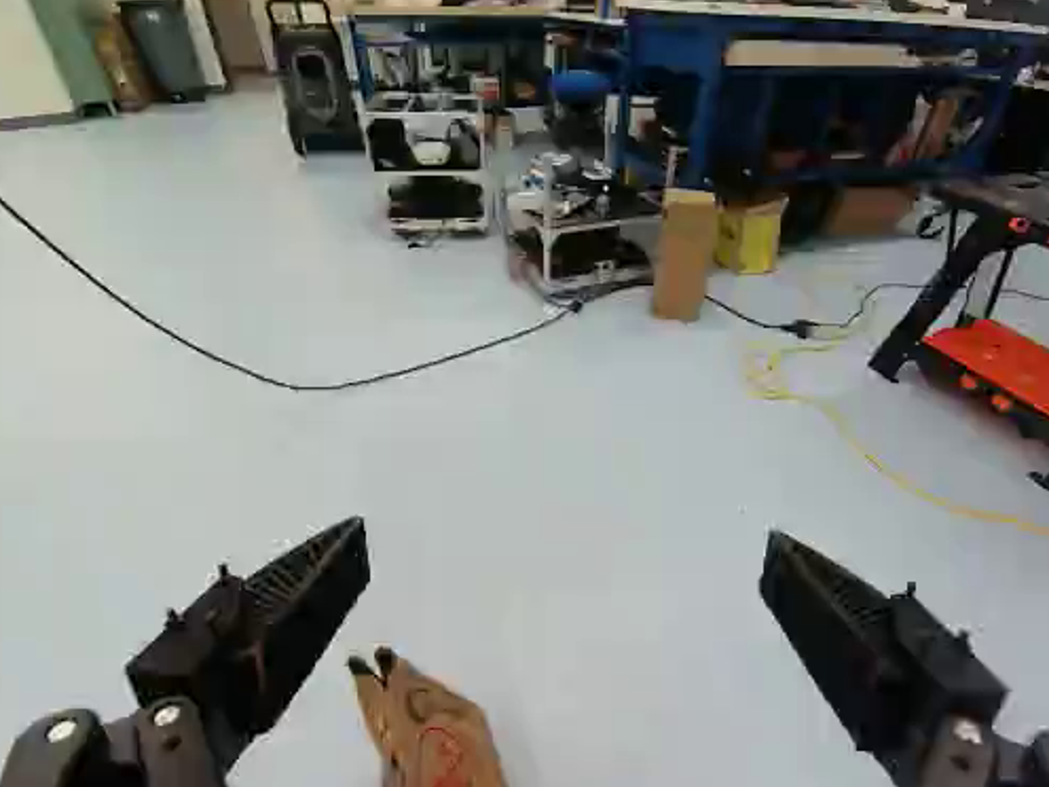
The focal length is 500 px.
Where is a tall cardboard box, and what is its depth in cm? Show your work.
Pixel: (686, 252)
Endpoints: (676, 318), (693, 190)
Size in pixels = √((693 − 676)² + (318 − 190)²) = 129 px
True size ≈ 45.2 cm
Depth = focal length × true size / size in pixels = 500 × 45.2 / 129 = 175.2 cm
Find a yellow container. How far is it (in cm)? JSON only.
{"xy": [753, 238], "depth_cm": 218.9}
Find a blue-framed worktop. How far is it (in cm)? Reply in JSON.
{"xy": [819, 28], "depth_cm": 146.7}
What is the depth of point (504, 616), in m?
1.030
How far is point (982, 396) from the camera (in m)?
1.635
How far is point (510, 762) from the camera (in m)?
0.836
